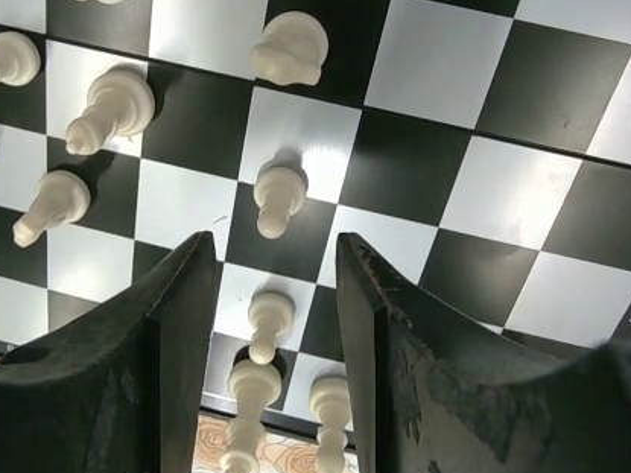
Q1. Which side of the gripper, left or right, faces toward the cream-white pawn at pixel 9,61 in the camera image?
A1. left

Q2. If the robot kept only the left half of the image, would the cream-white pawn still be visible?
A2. yes

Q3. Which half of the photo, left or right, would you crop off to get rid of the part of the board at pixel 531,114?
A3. right

